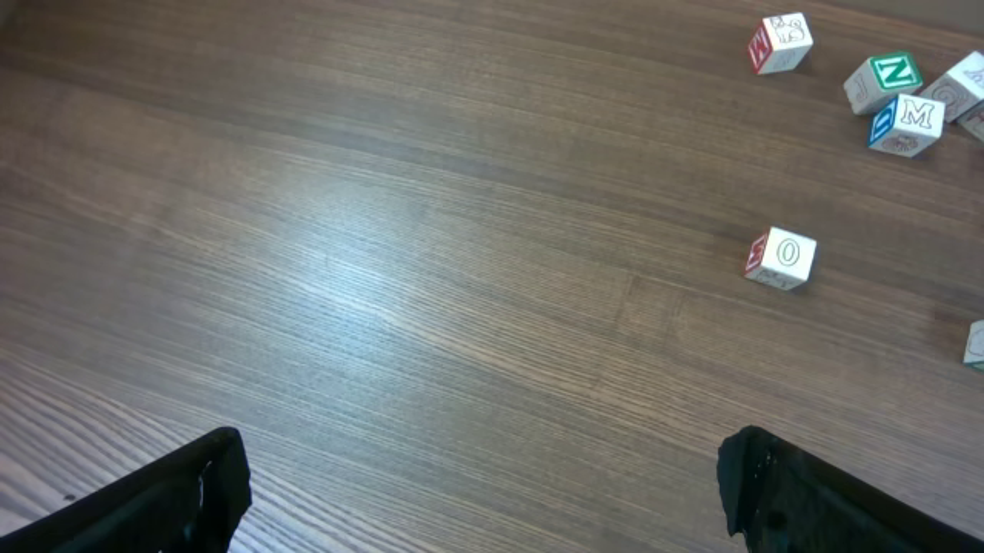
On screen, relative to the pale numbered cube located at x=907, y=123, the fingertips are lower.
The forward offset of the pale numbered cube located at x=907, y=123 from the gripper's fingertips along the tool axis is 29.1cm.
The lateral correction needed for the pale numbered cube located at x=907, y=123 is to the right.
